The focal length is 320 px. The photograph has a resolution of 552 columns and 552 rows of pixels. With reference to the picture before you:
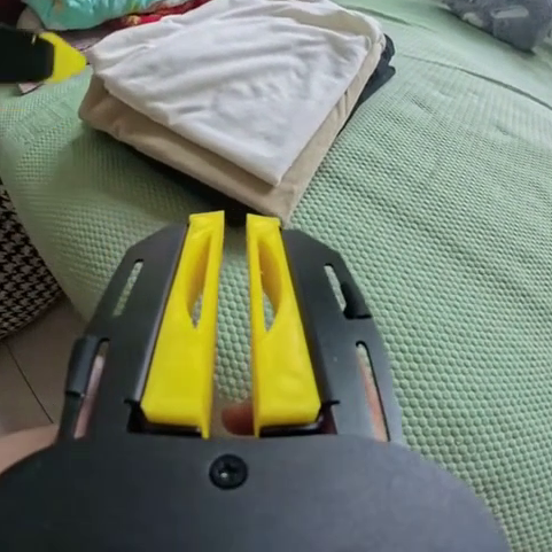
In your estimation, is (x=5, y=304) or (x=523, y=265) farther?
(x=5, y=304)

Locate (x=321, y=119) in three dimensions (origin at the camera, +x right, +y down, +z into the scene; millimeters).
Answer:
(52, -162, 310)

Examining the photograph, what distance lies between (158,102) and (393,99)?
0.347 m

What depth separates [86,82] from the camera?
425 millimetres

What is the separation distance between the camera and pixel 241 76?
30.3 cm

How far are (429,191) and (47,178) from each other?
480 mm

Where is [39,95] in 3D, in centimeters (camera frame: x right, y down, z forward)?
(-41.6, -30.8, 40.5)

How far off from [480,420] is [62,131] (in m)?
0.591

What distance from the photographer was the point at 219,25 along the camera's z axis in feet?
1.029

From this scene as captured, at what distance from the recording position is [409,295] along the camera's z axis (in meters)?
0.272

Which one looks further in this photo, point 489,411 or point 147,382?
point 489,411

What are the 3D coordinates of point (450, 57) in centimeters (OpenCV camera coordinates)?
(41.1, -46.5, 55.7)

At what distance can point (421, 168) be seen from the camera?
353 millimetres

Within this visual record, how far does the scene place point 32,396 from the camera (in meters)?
0.642

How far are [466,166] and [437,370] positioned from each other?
10.63 inches

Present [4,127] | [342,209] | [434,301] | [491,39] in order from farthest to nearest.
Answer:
[491,39]
[4,127]
[342,209]
[434,301]

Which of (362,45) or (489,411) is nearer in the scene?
(489,411)

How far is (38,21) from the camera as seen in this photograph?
15.44 inches

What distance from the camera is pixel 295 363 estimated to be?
73 mm

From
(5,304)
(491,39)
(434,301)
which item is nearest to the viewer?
(434,301)

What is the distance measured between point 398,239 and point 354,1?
967mm

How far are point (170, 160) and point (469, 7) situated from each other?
1.268 meters

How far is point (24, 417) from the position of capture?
0.614 metres
